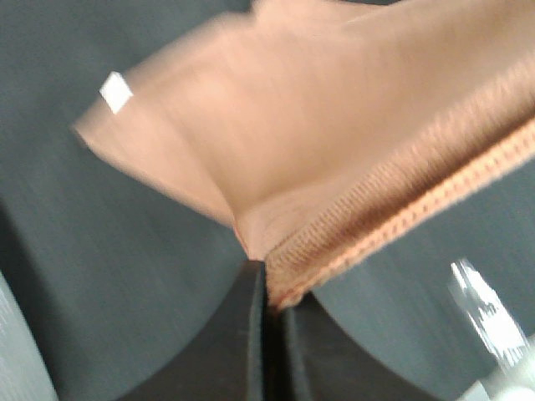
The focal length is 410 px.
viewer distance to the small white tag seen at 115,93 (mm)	446
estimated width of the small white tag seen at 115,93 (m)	0.028
